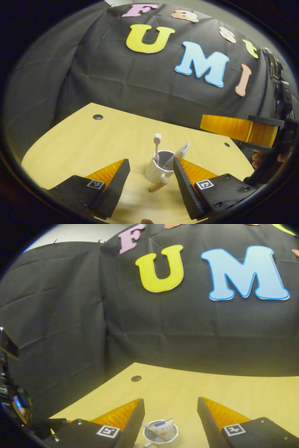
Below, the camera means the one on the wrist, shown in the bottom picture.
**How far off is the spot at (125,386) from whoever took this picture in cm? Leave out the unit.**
56.4

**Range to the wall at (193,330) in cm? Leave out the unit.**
60.6

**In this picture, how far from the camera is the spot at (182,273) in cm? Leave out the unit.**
56.8

